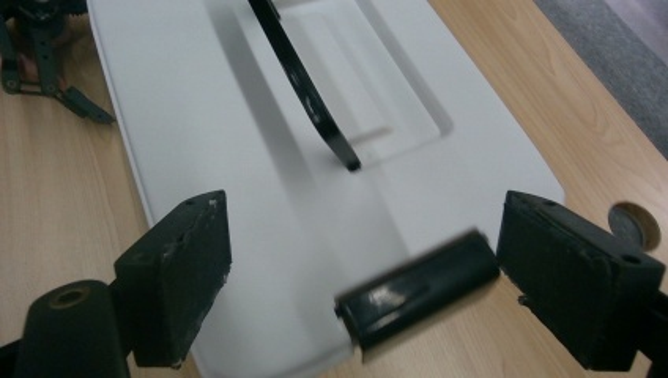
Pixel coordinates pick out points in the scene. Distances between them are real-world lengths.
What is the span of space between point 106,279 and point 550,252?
0.295 metres

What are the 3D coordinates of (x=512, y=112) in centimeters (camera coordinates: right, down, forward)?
(18.3, -7.8, 34.9)

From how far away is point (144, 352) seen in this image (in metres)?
0.068

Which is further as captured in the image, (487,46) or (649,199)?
(487,46)

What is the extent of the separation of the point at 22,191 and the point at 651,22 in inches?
73.92

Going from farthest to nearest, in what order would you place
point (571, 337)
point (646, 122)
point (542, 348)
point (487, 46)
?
point (646, 122), point (487, 46), point (542, 348), point (571, 337)

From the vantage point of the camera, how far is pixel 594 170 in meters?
0.329

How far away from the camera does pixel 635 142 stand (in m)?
0.345

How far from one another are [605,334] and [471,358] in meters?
0.226

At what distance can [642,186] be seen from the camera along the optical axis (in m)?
0.327

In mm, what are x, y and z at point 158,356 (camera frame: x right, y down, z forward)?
(-35, 34, 68)

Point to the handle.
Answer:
(304, 87)

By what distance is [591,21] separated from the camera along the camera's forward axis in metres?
1.277

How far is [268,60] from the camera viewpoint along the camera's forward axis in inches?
10.52

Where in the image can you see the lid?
(197, 117)

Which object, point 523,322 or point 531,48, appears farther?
point 531,48

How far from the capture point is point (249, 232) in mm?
218

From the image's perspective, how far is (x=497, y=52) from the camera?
37.7 centimetres

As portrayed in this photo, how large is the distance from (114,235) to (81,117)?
12.2cm
